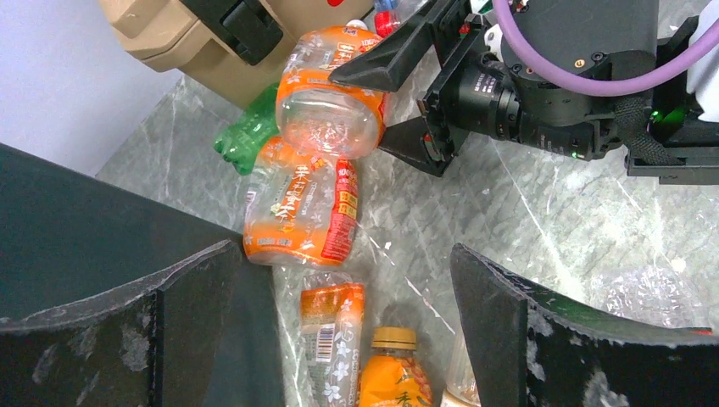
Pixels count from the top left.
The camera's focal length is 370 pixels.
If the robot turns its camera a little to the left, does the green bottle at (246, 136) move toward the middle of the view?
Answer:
Yes
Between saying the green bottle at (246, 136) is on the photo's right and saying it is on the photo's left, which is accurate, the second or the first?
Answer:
The second
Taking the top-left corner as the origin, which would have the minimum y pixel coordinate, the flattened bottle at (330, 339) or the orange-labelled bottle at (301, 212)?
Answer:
The orange-labelled bottle
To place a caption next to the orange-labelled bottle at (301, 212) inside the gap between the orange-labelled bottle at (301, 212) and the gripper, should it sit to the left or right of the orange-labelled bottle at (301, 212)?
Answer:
Right
